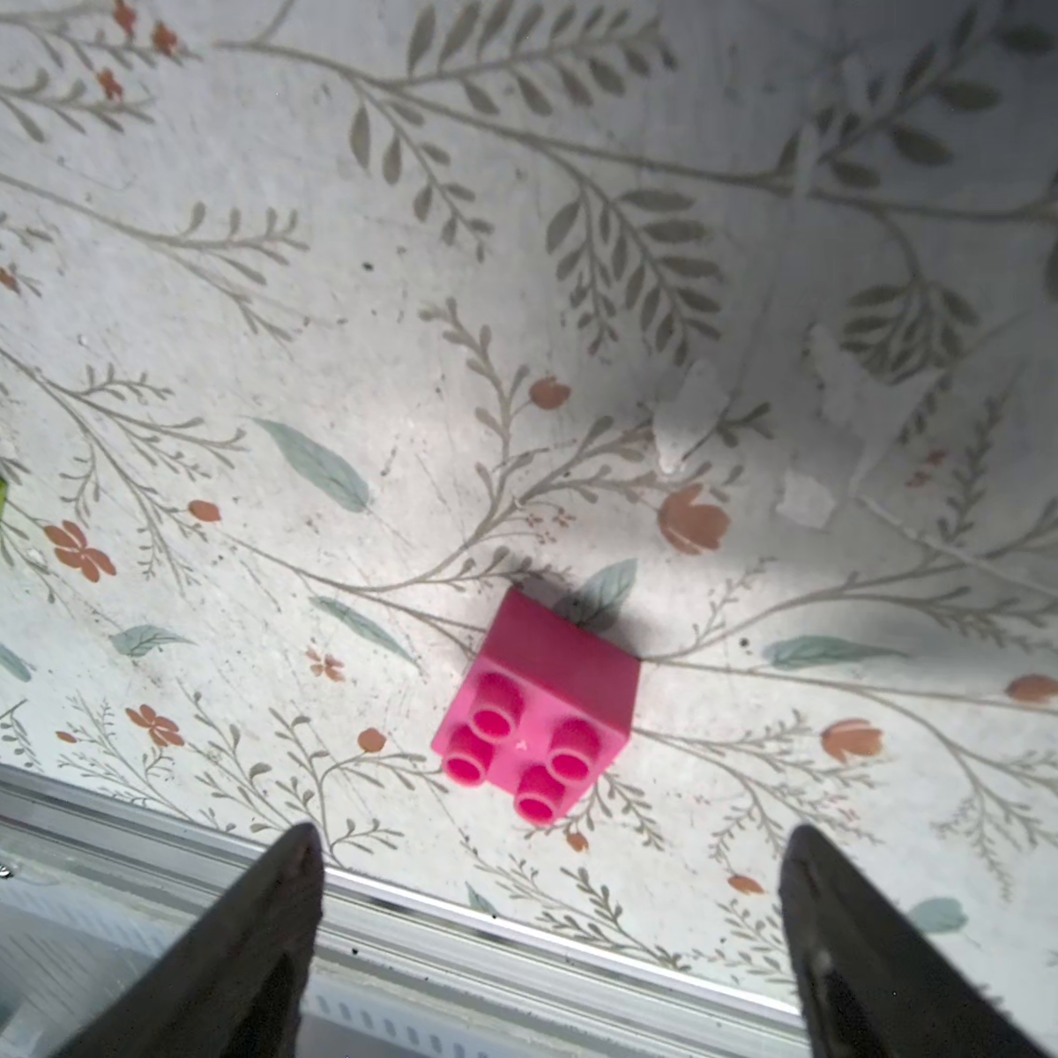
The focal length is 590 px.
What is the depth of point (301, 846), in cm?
8.9
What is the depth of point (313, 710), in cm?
16.1
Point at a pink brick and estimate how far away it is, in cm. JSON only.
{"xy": [533, 733], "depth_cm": 11.3}
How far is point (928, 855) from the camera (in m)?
0.131
